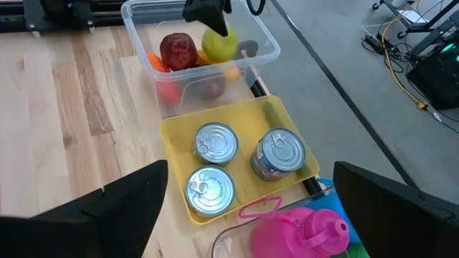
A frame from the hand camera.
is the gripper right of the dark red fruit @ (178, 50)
yes
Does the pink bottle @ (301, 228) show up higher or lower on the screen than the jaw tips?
lower
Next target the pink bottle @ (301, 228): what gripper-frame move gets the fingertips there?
7.6 centimetres right, 15.6 centimetres down, 12.4 centimetres forward
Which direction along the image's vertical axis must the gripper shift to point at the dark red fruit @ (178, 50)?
up
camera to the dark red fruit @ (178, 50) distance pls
45.1 centimetres
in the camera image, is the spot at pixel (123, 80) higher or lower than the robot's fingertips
higher
